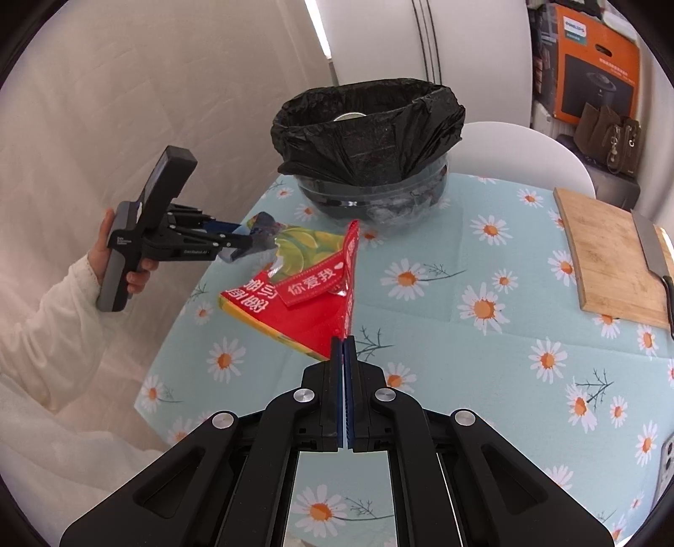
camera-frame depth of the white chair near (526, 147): 38.0 cm
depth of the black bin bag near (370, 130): 22.1 cm
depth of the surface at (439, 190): 32.2 cm
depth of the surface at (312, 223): 42.8 cm
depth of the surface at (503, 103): 83.0 cm
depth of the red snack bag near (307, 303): 15.3 cm
